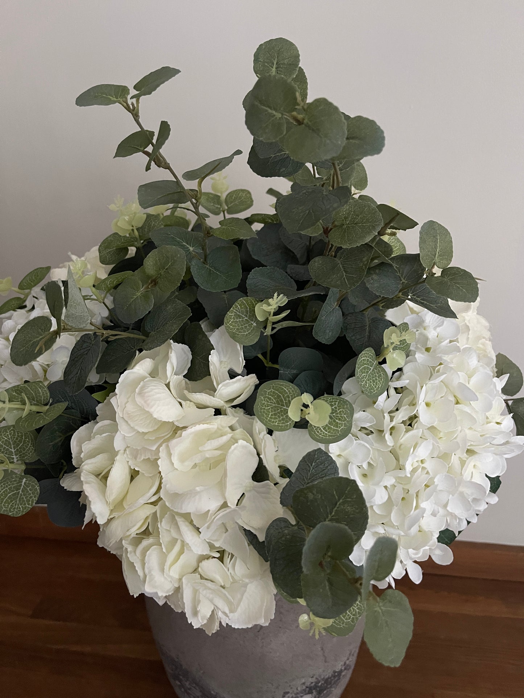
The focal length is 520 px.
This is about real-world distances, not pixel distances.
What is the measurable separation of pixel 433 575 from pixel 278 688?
0.50 meters

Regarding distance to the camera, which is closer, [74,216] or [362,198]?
[362,198]

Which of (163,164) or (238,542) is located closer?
(238,542)

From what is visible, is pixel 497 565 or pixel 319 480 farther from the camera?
pixel 497 565

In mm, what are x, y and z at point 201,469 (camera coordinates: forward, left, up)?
(388, 46, -91)

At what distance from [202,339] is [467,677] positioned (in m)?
0.67

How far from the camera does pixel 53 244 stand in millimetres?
891

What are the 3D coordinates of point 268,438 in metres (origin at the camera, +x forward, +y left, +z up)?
(0.39, 0.00, -0.07)

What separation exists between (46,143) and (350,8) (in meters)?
0.49

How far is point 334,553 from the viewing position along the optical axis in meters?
0.31

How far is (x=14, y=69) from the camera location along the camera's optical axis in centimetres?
78

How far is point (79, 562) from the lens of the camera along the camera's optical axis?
96cm

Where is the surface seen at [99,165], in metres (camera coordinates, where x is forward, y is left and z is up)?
(0.82, 0.26, 0.29)

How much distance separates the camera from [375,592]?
3.14 ft

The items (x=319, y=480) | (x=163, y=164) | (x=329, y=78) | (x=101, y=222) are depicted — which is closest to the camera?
(x=319, y=480)

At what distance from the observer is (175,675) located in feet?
1.92

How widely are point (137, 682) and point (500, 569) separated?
0.63m

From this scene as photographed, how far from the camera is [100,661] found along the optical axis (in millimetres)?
775

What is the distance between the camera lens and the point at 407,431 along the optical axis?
0.41 metres

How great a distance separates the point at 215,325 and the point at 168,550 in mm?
194

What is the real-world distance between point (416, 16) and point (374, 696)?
3.05ft

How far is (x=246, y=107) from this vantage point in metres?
0.32

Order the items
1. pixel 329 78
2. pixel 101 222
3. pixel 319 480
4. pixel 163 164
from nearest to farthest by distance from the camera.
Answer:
pixel 319 480, pixel 163 164, pixel 329 78, pixel 101 222
